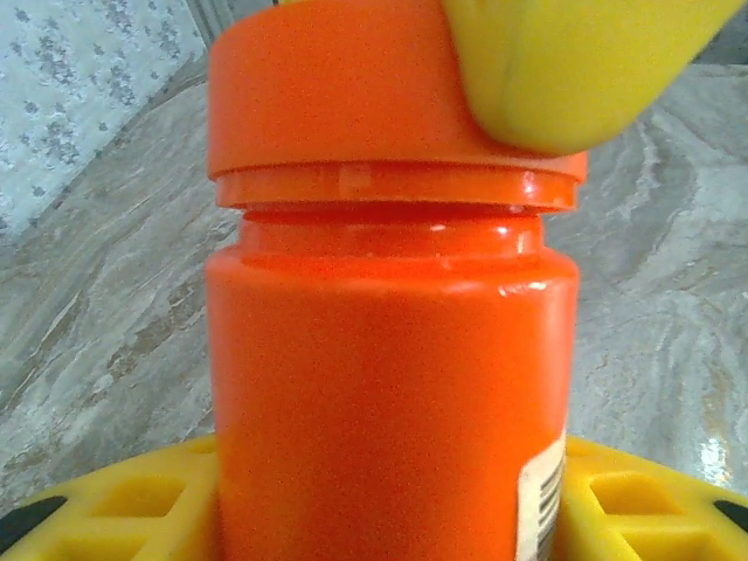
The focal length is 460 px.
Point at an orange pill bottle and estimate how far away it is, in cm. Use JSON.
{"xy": [386, 385], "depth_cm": 4.6}
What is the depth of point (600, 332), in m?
0.326
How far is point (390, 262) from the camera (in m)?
0.047
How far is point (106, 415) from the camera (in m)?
0.339
